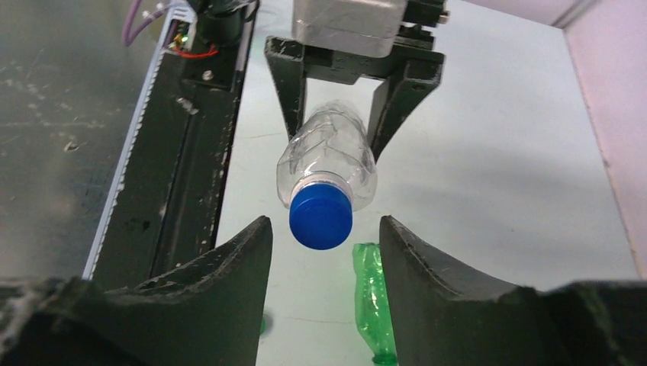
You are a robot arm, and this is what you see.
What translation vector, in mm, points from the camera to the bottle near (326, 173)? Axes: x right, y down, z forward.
(0, -5, 170)

